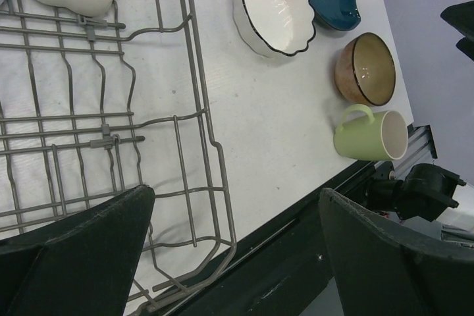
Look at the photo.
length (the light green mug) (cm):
12
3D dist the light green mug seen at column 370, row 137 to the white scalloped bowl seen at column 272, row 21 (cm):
24
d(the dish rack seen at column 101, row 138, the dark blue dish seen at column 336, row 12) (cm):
46
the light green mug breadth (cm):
8
